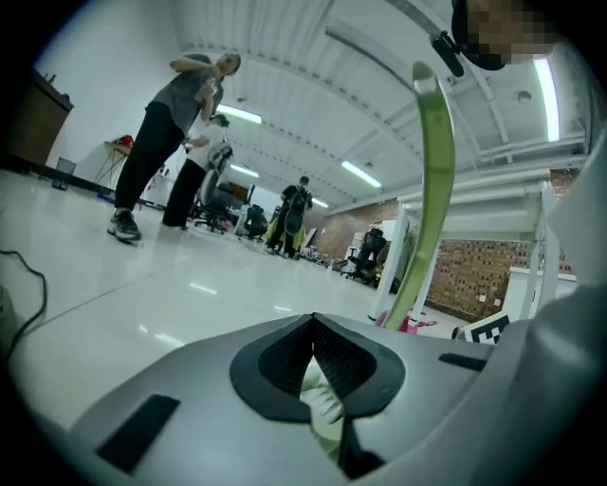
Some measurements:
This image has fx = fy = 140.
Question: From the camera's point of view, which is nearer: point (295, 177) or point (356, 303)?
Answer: The nearer one is point (356, 303).

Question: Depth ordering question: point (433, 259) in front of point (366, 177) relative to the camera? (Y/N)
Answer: Y

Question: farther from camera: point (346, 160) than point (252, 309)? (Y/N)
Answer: Y

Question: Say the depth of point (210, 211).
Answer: Looks like 2.50 meters.

